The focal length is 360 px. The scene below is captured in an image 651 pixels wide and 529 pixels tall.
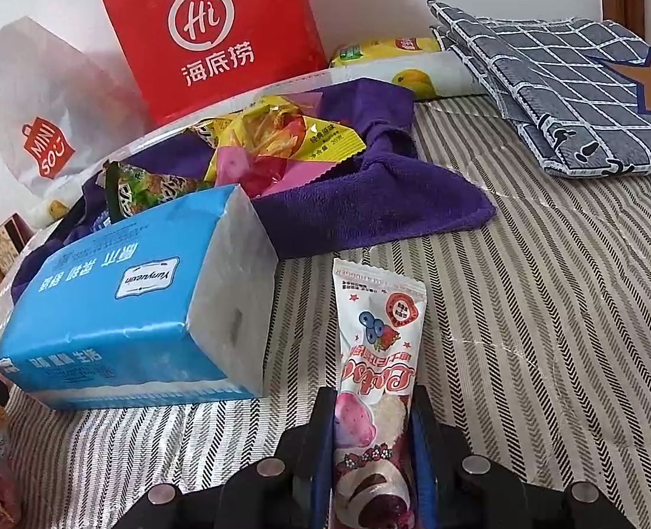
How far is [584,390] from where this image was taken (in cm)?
10.0

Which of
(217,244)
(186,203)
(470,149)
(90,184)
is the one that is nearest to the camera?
(217,244)

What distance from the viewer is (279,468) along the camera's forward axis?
7.4cm

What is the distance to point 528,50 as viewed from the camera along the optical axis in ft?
0.931

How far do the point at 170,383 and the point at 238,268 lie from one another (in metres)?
0.054

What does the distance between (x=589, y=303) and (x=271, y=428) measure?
14.3 centimetres

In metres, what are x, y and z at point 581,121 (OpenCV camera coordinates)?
(0.163, -0.101, 0.182)

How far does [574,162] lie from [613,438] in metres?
0.154

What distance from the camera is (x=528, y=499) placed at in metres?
0.056

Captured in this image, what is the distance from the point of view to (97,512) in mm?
113

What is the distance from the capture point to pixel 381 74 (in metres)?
0.322

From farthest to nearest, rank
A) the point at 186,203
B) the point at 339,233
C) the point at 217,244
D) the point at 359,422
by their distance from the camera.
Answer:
the point at 339,233
the point at 186,203
the point at 217,244
the point at 359,422

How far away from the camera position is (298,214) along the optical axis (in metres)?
0.179

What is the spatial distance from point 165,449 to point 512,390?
0.142 m

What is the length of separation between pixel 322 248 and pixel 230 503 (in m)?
0.144

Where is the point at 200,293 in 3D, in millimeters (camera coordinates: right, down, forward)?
(-41, 8, 113)

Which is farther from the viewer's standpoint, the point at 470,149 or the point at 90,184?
the point at 90,184

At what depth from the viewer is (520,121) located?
224 millimetres

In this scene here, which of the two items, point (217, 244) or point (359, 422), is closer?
point (359, 422)

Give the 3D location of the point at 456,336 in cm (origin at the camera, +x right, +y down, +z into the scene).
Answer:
(5.2, 2.8, 13.5)

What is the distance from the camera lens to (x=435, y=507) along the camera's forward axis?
60 millimetres

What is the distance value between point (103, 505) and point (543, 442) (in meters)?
0.185

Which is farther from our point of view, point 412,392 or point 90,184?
point 90,184
